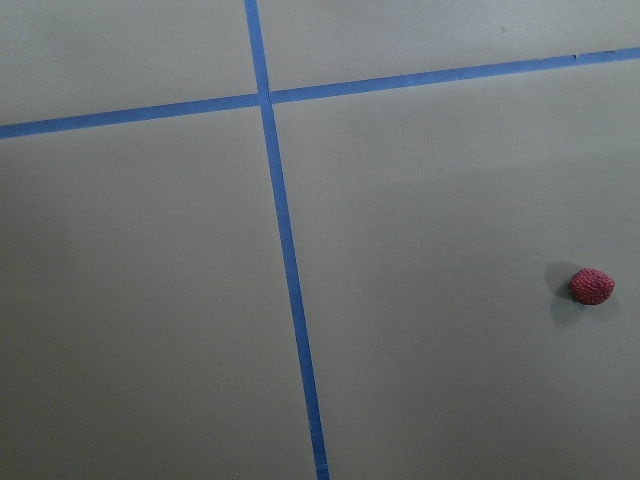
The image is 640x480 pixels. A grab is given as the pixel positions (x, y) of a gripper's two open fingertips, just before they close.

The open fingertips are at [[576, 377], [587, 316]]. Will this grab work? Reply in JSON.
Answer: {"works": false, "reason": "misses"}

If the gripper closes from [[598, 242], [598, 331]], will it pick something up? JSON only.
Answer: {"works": true}

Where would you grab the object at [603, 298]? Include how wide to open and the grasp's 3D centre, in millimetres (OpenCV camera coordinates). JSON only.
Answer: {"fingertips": [[581, 316], [589, 255]], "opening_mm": 52, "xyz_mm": [224, 37, 392]}

